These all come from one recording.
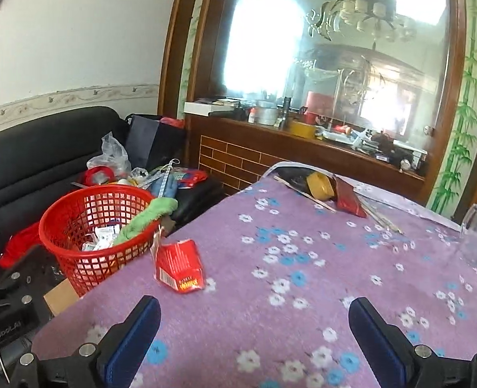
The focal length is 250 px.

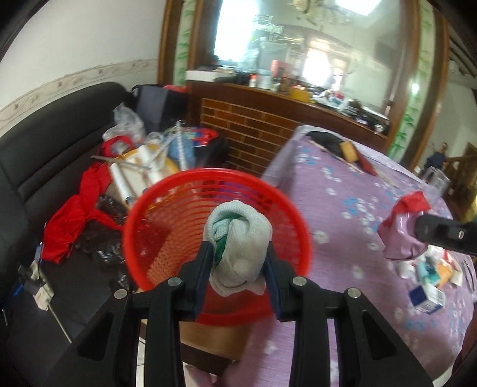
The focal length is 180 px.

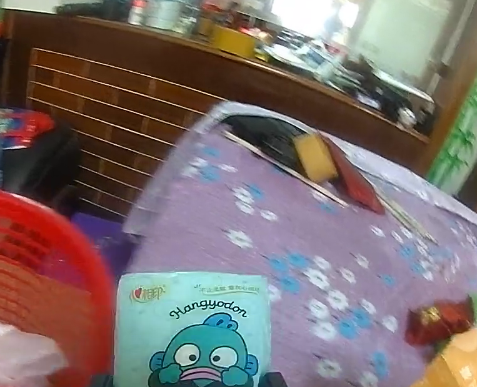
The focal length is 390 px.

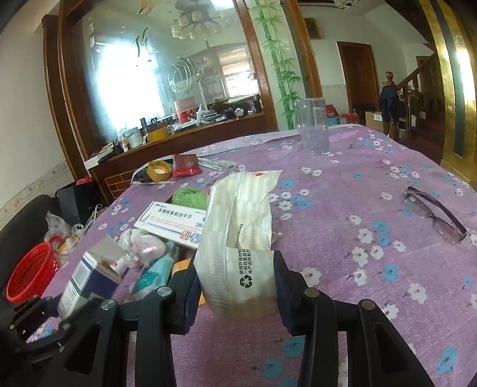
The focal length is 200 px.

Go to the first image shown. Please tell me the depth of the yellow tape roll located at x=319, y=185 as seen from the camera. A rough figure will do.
I'd estimate 22 inches.
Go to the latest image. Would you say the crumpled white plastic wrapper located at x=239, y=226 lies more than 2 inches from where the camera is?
yep
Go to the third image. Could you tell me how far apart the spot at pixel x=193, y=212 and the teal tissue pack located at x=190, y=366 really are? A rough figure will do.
The distance is about 10 inches.
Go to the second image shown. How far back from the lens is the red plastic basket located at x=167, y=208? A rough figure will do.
The camera is 9 inches from the red plastic basket located at x=167, y=208.
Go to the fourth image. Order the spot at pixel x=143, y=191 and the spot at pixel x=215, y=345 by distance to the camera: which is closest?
That's the spot at pixel x=215, y=345.
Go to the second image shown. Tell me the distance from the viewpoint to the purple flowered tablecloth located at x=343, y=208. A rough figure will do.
12 inches or so.
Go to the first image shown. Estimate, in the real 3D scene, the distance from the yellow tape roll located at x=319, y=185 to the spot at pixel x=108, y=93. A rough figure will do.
Looks like 54 inches.
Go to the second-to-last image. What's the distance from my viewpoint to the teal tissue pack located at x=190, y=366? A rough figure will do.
Around 4 inches.
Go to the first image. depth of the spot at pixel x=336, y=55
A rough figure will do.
That's 37 inches.
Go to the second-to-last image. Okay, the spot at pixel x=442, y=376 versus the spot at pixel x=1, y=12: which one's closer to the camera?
Looks like the spot at pixel x=442, y=376.
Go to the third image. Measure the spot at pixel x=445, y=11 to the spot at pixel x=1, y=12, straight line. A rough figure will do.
49 inches
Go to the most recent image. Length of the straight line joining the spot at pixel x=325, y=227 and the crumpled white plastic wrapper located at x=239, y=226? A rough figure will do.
Approximately 6 inches.
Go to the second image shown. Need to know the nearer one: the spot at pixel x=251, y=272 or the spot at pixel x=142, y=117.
the spot at pixel x=251, y=272
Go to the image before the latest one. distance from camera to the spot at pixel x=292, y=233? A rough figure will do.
Somewhere near 15 inches.
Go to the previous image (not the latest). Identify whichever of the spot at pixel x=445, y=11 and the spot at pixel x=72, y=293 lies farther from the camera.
The spot at pixel x=445, y=11, by depth.
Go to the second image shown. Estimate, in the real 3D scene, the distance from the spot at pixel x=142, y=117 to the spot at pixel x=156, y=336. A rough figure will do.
I'd say 40 inches.
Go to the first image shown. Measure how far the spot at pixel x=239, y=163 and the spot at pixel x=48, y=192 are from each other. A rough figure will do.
36 inches
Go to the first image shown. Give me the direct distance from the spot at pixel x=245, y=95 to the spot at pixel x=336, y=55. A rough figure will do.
Somewhere around 21 inches.
